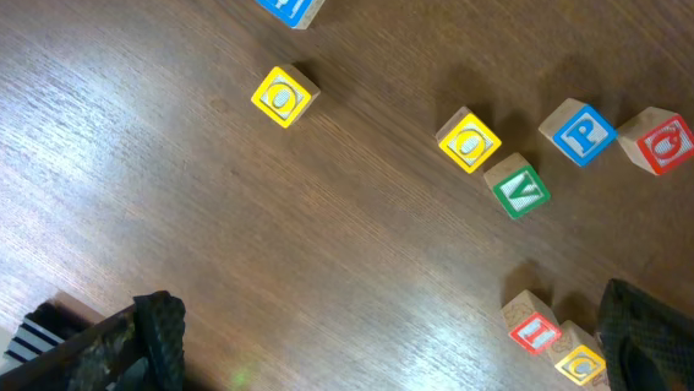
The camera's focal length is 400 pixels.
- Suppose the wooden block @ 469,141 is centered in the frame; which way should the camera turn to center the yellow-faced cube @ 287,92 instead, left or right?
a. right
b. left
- b. left
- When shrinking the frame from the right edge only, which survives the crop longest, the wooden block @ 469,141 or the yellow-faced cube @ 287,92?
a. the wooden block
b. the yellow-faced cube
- b. the yellow-faced cube
